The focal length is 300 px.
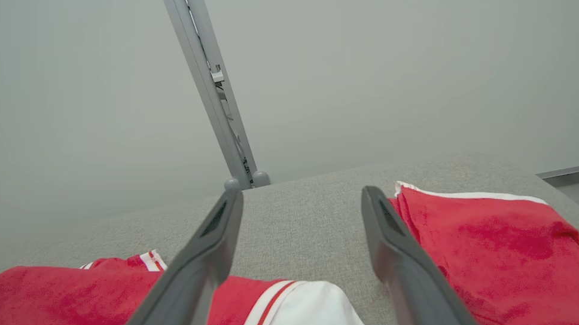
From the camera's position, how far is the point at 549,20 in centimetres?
55.4

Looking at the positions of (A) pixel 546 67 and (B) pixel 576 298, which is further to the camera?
(A) pixel 546 67

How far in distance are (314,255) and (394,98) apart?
47.6 cm

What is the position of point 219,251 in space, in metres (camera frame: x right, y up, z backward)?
(-0.019, -0.024, -0.083)

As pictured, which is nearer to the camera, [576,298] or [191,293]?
[191,293]

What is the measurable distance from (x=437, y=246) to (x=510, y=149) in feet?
2.211

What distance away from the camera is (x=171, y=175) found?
71.1 centimetres

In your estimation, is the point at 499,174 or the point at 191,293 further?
the point at 499,174

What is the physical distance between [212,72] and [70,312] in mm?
491

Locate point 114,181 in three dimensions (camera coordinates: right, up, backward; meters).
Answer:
(-0.417, -0.045, -0.712)

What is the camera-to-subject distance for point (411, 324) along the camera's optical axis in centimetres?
6.5

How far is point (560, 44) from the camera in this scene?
0.576 meters

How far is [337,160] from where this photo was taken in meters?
0.720

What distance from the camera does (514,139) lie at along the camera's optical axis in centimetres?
69.2

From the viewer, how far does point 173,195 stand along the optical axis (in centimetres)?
73.8

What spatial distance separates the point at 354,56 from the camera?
1.956ft

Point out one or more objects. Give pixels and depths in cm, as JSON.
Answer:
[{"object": "garment", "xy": [64, 307], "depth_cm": 22.6}]

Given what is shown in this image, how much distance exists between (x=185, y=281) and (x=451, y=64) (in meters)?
0.689
